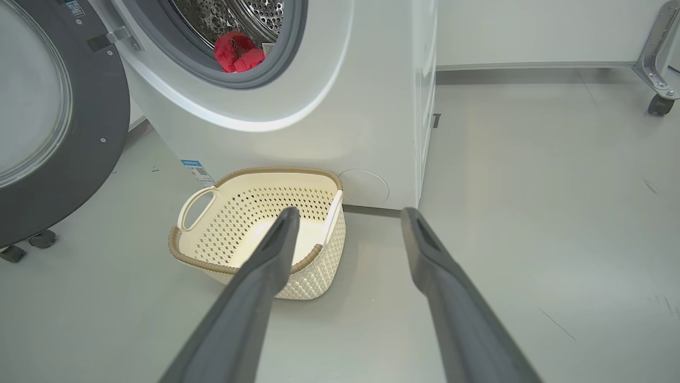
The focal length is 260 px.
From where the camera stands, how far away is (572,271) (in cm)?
38.2

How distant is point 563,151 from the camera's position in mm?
555

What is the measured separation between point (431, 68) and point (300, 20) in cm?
29.3

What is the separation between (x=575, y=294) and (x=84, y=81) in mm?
763

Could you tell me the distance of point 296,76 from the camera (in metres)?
0.37

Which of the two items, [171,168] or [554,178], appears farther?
[171,168]

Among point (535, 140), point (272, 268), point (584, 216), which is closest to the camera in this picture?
point (272, 268)

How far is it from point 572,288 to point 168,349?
24.92 inches

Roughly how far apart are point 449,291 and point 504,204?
51.0cm

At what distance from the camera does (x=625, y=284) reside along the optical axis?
0.35m

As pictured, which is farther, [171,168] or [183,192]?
[171,168]

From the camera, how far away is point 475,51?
75.4cm

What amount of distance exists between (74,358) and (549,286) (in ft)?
2.62

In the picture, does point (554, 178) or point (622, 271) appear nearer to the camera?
point (622, 271)

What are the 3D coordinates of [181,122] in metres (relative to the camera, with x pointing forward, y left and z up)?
(0.490, 0.299, 0.131)

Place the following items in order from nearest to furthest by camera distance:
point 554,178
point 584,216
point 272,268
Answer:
point 272,268
point 584,216
point 554,178

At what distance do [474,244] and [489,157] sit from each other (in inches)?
9.61

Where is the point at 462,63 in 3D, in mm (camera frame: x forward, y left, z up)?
(787, -378, 390)

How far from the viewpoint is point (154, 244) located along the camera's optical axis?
0.59 metres

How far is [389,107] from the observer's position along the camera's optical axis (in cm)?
34.4

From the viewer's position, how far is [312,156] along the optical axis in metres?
0.45

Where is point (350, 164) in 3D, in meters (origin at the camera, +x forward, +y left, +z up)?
(0.443, -0.019, 0.044)

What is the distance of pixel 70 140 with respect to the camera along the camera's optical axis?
355 mm
